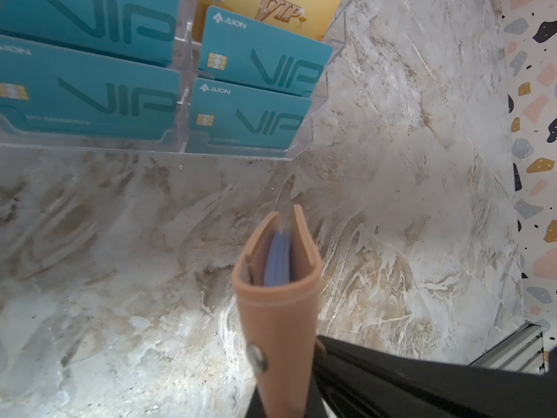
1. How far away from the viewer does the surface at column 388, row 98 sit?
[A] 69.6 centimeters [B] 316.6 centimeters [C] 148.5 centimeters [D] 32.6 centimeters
D
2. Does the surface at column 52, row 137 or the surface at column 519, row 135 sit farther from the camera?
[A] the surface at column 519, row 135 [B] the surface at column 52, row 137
A
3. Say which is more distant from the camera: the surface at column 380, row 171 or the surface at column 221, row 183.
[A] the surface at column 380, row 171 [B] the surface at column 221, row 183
A
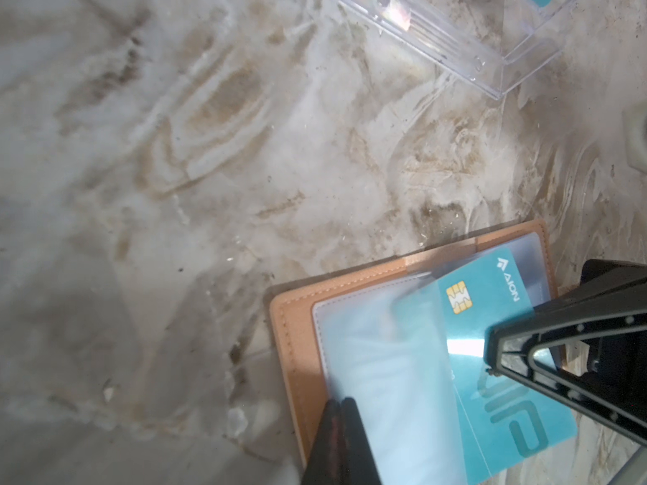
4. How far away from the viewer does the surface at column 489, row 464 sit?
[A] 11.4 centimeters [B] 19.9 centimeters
A
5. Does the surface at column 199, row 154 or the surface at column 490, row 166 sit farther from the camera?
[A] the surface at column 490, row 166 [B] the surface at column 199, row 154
A
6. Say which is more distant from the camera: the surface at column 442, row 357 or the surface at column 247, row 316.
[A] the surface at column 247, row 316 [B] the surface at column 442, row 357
B
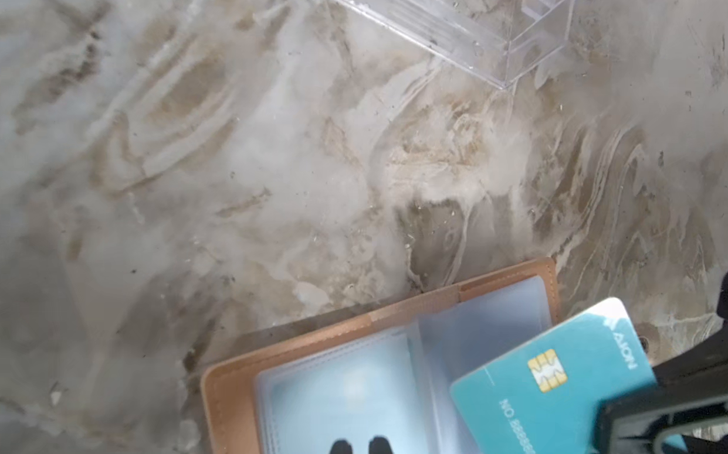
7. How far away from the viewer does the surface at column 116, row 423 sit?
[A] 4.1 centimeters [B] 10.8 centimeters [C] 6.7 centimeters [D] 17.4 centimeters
B
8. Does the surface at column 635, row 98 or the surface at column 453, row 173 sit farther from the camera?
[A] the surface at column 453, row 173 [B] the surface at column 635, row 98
B
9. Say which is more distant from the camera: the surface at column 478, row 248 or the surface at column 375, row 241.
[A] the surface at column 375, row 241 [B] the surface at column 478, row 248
B
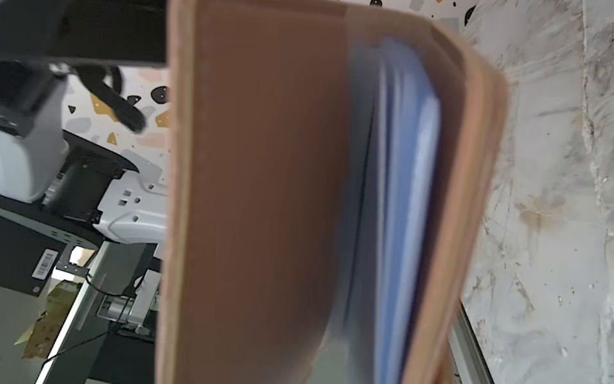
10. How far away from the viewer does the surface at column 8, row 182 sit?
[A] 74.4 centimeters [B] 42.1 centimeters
B
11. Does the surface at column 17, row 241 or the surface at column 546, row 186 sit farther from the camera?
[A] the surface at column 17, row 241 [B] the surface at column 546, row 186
A
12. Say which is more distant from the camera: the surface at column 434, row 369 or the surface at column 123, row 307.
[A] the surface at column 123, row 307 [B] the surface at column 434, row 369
A
